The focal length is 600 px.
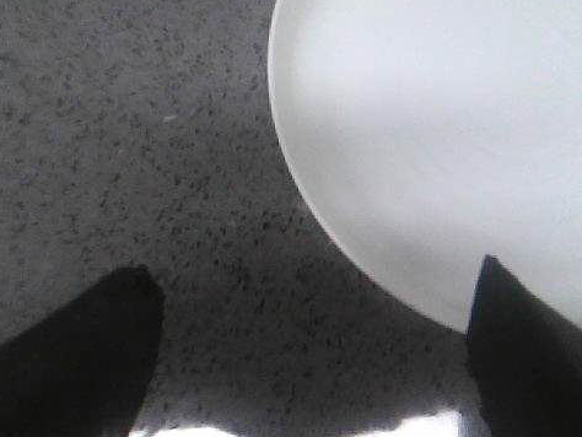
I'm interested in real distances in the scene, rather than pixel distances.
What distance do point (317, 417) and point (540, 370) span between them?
0.121m

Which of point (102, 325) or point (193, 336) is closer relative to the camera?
point (102, 325)

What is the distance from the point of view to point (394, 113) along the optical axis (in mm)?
217

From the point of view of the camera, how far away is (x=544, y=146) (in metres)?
0.214

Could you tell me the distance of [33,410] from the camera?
80mm

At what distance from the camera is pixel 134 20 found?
22.6 cm

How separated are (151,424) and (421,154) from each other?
128 mm

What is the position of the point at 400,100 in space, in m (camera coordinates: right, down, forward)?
(0.041, -0.044, 0.218)

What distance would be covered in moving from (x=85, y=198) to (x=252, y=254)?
6.2 cm

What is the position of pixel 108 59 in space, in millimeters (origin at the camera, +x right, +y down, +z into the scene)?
(-67, -59, 223)

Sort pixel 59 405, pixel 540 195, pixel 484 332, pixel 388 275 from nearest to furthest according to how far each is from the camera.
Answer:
1. pixel 59 405
2. pixel 484 332
3. pixel 388 275
4. pixel 540 195

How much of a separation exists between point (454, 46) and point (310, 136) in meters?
0.068

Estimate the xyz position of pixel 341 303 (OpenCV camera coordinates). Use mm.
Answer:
(17, 29, 206)

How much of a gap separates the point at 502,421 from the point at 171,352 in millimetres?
125

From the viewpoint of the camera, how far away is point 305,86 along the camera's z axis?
0.211m

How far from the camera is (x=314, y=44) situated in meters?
0.215

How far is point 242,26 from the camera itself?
225mm

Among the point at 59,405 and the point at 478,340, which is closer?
the point at 59,405

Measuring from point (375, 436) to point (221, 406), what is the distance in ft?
0.165

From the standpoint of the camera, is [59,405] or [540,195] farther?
[540,195]

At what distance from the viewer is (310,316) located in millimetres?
205

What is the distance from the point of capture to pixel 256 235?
21.1 centimetres

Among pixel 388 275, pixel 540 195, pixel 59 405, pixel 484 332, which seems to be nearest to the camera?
pixel 59 405
